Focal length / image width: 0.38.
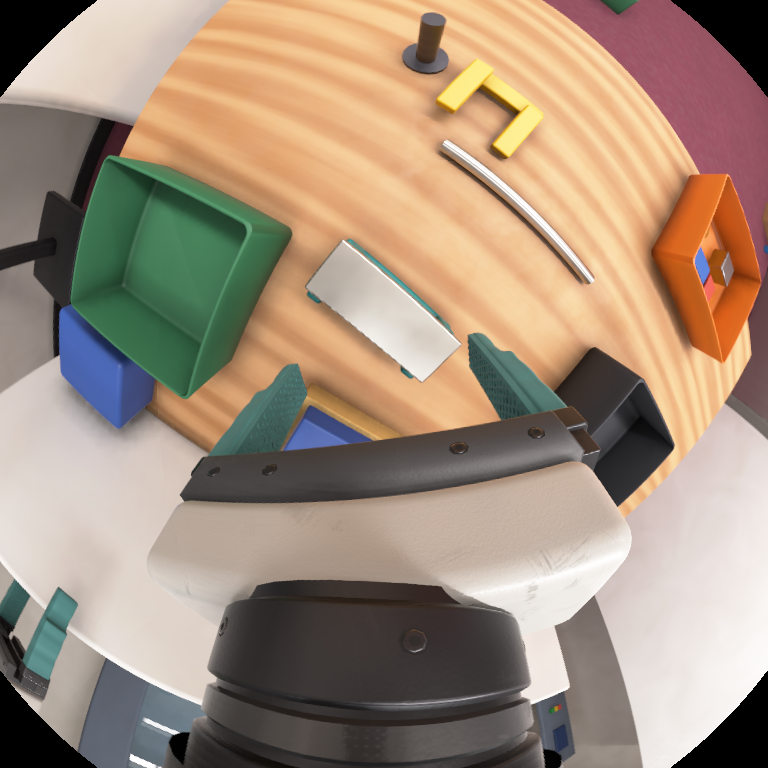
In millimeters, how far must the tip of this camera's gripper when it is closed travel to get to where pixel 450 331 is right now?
94

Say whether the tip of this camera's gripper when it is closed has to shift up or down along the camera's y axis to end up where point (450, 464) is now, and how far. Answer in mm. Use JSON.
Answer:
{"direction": "down", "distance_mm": 31}

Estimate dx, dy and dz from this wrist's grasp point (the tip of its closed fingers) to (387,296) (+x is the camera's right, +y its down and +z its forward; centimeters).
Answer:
(0.3, -5.6, 3.3)

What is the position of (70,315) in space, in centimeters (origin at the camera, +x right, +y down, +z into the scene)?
(-40.8, -8.9, 20.7)

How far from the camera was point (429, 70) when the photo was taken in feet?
0.551

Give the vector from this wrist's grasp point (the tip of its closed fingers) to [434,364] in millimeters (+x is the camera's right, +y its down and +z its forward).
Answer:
(43, -4, 57)

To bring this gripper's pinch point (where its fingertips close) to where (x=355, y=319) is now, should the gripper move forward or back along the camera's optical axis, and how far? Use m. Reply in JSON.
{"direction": "forward", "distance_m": 0.041}

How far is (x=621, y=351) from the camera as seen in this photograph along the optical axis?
1.006 feet

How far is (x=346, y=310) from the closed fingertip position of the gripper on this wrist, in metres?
0.067

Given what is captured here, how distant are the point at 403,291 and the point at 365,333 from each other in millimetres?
46

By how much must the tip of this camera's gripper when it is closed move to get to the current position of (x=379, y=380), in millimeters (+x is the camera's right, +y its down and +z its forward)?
(-5, 8, 149)

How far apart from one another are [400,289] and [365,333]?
0.046 meters

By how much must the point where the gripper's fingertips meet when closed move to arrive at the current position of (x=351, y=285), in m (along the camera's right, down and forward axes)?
(-0.025, -0.064, 0.029)

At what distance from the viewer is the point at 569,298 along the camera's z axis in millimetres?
281

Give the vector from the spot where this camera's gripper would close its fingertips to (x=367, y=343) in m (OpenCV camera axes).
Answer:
(-0.018, -0.032, 0.129)

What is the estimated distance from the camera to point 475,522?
0.047 metres

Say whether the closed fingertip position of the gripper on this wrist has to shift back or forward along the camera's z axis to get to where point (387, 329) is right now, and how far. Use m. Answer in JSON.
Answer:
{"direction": "forward", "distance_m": 0.045}

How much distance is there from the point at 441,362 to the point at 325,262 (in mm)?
126

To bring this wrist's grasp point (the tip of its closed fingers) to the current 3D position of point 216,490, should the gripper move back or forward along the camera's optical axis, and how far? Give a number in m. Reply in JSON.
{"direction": "back", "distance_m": 0.119}

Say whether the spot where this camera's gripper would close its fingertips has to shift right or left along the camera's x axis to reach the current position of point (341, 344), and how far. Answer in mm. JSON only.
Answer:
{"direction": "left", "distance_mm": 47}
